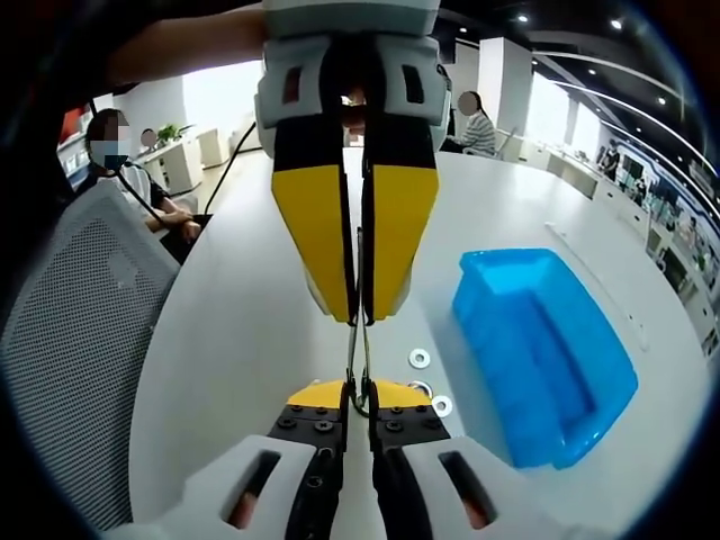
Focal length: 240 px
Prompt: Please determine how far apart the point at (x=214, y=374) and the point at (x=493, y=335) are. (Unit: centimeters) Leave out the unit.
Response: 20.1

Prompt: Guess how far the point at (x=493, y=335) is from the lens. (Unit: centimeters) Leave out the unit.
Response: 13.6

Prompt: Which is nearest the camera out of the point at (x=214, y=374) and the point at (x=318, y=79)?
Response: point at (x=318, y=79)

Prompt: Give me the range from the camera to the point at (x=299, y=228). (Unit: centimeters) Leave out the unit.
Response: 6.4

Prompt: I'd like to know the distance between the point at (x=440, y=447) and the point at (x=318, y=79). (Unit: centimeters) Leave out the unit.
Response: 13.1

